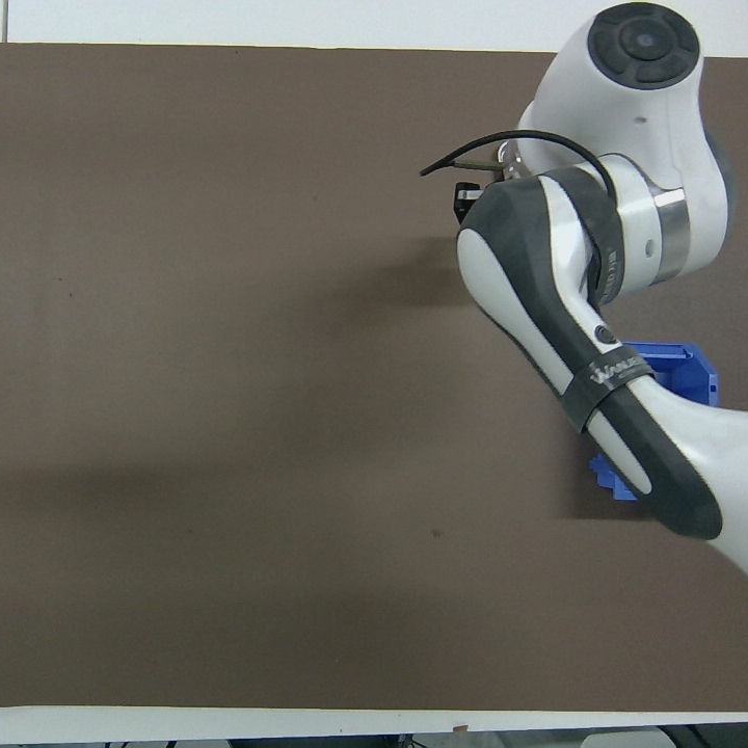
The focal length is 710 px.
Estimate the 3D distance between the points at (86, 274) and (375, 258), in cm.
35.2
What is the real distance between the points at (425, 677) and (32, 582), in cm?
46.8
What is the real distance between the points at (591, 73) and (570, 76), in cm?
1.7
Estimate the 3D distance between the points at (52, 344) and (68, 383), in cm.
5.2
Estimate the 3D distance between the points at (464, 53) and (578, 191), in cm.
52.1
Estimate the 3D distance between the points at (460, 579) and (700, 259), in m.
0.489
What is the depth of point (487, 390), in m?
0.849
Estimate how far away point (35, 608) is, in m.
0.820
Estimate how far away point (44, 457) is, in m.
0.842
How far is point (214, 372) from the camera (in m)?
0.850
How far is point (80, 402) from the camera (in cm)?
84.8
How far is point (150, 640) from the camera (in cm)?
82.1
